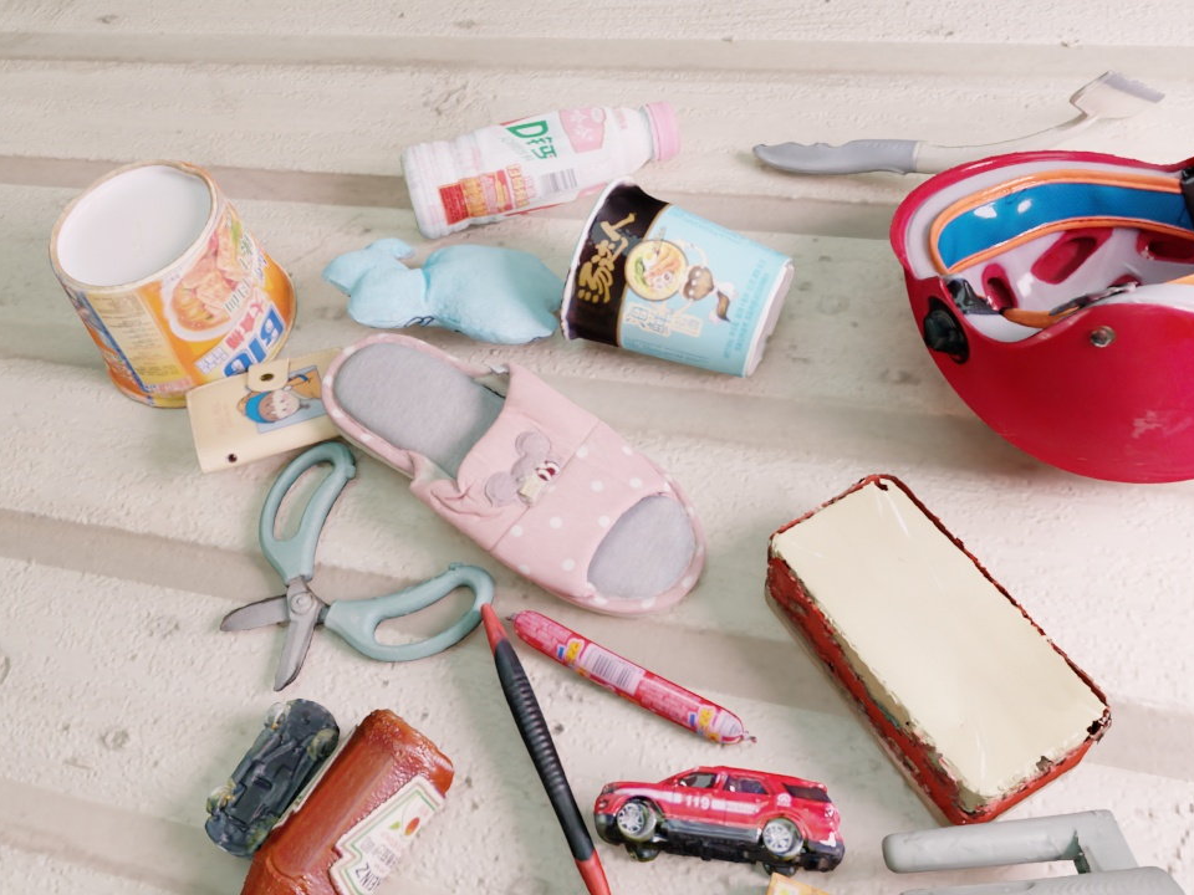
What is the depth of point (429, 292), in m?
0.748
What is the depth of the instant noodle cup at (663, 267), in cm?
71.2
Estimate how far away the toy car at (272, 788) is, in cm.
62.4
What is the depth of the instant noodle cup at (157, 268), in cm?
79.7
